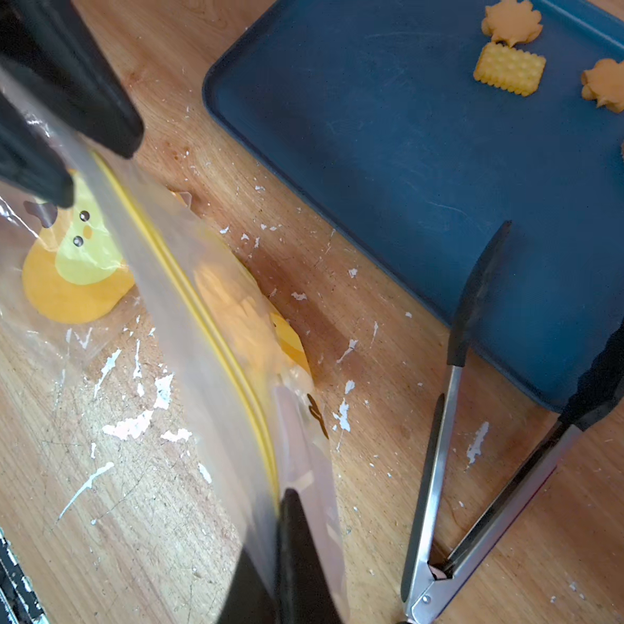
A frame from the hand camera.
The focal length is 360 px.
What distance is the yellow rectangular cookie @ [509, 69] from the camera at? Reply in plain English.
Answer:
0.283m, roughly.
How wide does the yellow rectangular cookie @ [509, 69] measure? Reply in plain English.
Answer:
My estimate is 0.033m.
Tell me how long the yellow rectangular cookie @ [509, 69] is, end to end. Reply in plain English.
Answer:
0.049m, roughly.
